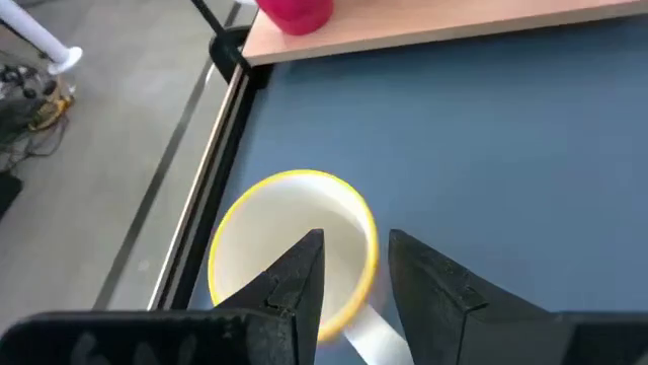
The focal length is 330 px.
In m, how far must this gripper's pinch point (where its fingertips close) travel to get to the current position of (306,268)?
0.037

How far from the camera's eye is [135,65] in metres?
2.270

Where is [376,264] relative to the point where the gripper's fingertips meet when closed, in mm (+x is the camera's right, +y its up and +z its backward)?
(11, -14, -29)

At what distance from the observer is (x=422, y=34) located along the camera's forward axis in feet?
0.930

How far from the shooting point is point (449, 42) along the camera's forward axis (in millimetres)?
325

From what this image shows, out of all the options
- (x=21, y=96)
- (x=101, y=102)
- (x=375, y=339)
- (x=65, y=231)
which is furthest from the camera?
(x=21, y=96)

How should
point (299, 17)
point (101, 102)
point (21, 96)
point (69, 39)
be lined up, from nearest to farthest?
point (299, 17) < point (101, 102) < point (21, 96) < point (69, 39)

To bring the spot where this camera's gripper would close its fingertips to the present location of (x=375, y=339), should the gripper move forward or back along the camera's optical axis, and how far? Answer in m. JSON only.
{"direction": "forward", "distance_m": 0.025}

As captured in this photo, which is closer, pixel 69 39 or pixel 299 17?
pixel 299 17

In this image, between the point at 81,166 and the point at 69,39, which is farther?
the point at 69,39

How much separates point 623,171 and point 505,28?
0.139 metres

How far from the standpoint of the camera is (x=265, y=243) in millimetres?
159

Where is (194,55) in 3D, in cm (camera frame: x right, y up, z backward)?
(-85.0, 84.0, -209.8)

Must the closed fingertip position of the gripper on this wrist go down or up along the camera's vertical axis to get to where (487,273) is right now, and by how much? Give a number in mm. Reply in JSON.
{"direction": "down", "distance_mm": 39}

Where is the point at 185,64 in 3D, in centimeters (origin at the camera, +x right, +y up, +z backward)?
(-90.0, 77.4, -207.9)

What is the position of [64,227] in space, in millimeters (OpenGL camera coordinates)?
(-1378, -219, -1700)

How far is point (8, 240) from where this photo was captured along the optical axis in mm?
1784

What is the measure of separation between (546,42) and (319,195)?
27.4cm

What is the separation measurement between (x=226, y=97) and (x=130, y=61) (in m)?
2.461

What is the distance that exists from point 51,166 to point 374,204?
2.465 m

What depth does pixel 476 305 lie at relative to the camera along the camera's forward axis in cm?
6.0

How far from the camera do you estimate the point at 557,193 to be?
0.748 ft

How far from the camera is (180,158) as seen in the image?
1684mm

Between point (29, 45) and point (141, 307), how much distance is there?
9.550 feet

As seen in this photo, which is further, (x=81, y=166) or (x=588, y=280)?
(x=81, y=166)

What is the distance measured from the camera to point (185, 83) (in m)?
1.982

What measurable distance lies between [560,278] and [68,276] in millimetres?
1941
